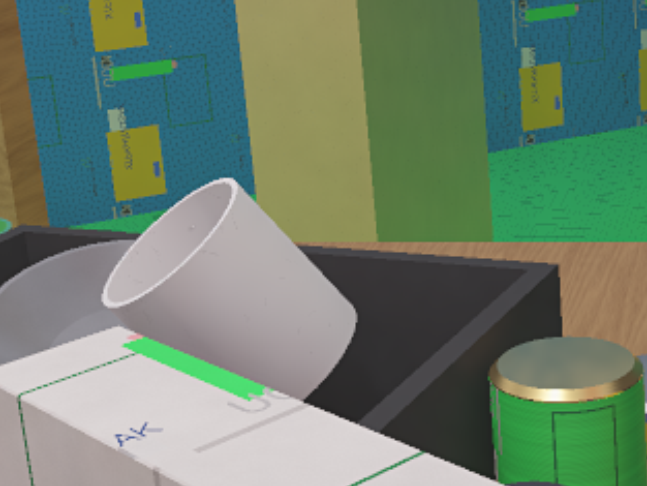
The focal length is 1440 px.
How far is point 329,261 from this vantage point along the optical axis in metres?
0.852

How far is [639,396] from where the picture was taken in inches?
26.39

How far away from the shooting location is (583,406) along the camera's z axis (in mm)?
653

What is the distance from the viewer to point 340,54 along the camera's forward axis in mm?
1706

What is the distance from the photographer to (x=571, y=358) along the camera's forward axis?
68.9 centimetres

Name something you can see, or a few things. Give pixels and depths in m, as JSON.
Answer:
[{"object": "mug", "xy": [232, 292], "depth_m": 0.665}]
